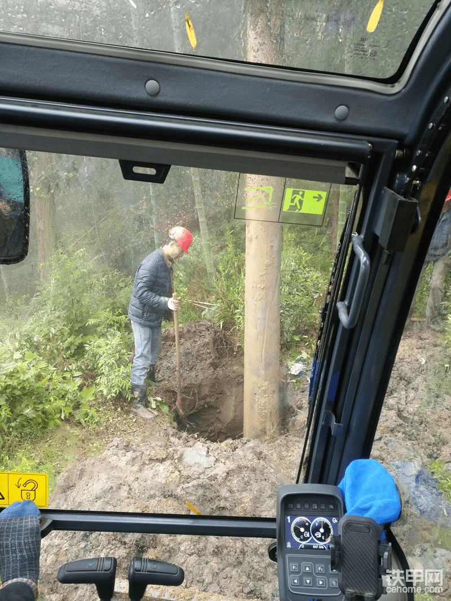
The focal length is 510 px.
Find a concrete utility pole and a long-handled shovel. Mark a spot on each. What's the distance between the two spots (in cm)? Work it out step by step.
Concrete utility pole: at (261, 329), depth ≈ 491.8 cm
Long-handled shovel: at (178, 368), depth ≈ 477.3 cm
Difference across the image ≈ 86.9 cm
Depth difference = 491.8 − 477.3 = 14.5 cm
Straight-line distance = √(difference across the image² + depth difference²) = √(86.9² + 14.5²) = 88.1 cm
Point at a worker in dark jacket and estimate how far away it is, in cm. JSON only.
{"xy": [153, 307], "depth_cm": 452.1}
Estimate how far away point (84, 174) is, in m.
4.04
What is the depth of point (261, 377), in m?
5.15
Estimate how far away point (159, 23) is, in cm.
336.9
